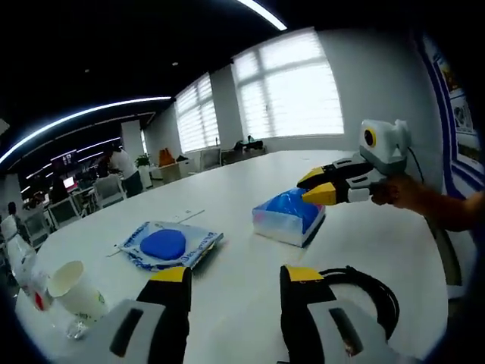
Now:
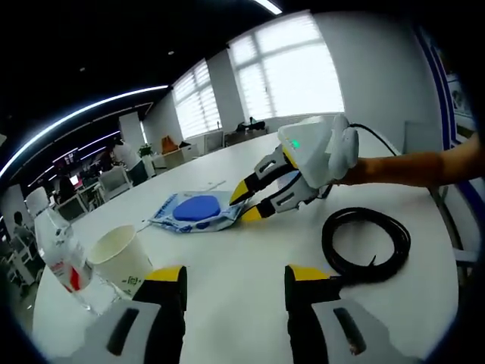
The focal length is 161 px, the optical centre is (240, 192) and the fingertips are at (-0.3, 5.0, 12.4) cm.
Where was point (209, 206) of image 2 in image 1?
[173, 244]
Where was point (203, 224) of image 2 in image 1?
[162, 266]
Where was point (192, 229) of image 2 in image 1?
[152, 268]
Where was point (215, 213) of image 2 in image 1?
[176, 255]
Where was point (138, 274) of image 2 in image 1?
[87, 311]
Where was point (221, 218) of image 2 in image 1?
[178, 263]
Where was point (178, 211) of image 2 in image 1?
[145, 243]
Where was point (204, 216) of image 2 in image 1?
[165, 256]
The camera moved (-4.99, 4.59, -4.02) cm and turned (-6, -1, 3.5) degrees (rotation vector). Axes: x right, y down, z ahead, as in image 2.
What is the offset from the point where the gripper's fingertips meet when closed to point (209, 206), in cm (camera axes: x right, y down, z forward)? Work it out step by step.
Match in image 1: (173, 244)
Lens distortion: too large to triangulate
Depth ≈ 32.1 cm
Right of the camera = (x - centre x) * depth / focal length = (209 - 240) * 32.1 / 161 = -6.2 cm
Down from the camera = (y - centre y) * depth / focal length = (206 - 192) * 32.1 / 161 = 2.8 cm
From the fingertips = (right, down, depth) - fingertips = (-6.2, 2.8, 32.1) - (-0.3, 5.0, 12.4) = (-5.9, -2.2, 19.7) cm
Between the fingers? no
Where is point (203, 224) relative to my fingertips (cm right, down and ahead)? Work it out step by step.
Match in image 1: (162, 266)
Lens distortion: too large to triangulate
Depth ≈ 26.9 cm
Right of the camera ≈ -6.4 cm
Down from the camera ≈ 5.6 cm
From the fingertips = (right, down, depth) - fingertips = (-6.4, 5.6, 26.9) - (-0.3, 5.0, 12.4) = (-6.1, 0.6, 14.5) cm
Between the fingers? no
